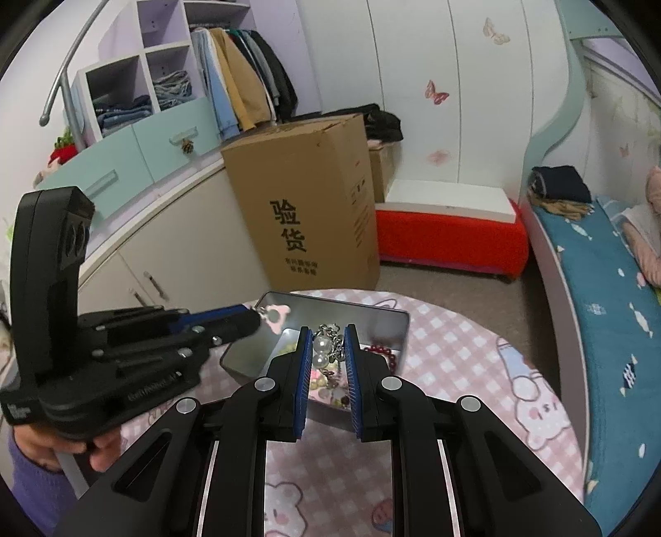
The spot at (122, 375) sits 76 mm from the camera.
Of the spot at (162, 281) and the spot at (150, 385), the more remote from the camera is the spot at (162, 281).
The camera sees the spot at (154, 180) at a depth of 699 mm.
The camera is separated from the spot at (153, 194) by 719 mm.
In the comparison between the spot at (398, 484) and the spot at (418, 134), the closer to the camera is the spot at (398, 484).
